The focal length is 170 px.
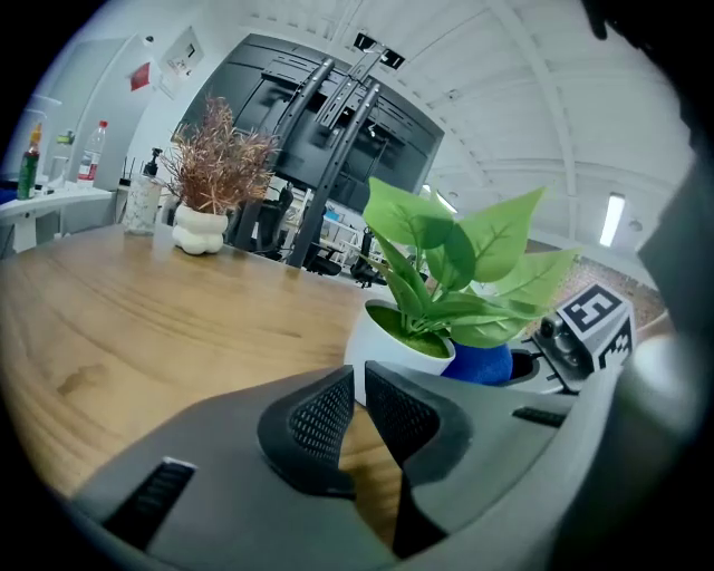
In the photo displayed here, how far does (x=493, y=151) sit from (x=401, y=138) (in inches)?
104.56

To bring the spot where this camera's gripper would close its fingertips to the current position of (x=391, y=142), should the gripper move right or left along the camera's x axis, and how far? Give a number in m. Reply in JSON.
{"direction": "right", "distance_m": 0.140}

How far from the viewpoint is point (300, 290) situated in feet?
1.097

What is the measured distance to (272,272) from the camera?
0.356 meters

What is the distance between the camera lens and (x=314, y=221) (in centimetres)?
57.2

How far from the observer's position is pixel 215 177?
0.674ft

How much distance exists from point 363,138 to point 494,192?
3.583 meters

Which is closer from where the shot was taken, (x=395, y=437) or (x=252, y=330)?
(x=395, y=437)

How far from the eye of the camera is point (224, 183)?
0.732 ft

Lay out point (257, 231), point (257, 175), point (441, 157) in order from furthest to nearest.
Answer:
point (441, 157), point (257, 231), point (257, 175)

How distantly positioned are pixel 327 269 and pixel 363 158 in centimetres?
145.9

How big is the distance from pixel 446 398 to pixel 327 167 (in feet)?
2.168

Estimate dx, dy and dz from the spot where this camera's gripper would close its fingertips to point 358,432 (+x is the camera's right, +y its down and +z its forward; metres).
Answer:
(-0.008, 0.071, 0.005)

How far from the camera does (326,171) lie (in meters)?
0.518

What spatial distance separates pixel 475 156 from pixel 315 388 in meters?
3.614

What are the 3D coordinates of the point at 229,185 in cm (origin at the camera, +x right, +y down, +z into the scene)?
(-23.2, -17.8, 23.3)

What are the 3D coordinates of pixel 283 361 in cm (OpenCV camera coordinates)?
(-7.6, 7.9, 15.4)

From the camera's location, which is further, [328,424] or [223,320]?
[223,320]

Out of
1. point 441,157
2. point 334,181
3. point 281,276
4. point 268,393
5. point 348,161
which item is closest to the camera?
point 268,393

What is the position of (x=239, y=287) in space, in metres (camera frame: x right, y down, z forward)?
(-0.189, 0.005, 0.235)

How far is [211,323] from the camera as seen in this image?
0.144 m

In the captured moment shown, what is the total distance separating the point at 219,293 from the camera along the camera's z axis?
193mm

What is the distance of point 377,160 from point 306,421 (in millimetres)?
873

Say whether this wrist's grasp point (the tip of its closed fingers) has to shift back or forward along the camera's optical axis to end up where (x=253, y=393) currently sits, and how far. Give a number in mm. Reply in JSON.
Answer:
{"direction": "back", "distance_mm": 44}

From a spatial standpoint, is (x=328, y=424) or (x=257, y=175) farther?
(x=257, y=175)

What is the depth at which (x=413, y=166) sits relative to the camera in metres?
0.733

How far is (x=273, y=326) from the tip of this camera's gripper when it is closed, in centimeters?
14.4
